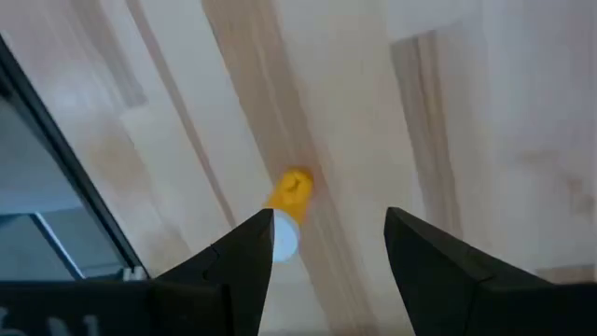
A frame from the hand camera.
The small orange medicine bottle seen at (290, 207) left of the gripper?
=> Yes.
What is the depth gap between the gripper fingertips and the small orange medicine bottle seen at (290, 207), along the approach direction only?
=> About 0.037 metres.
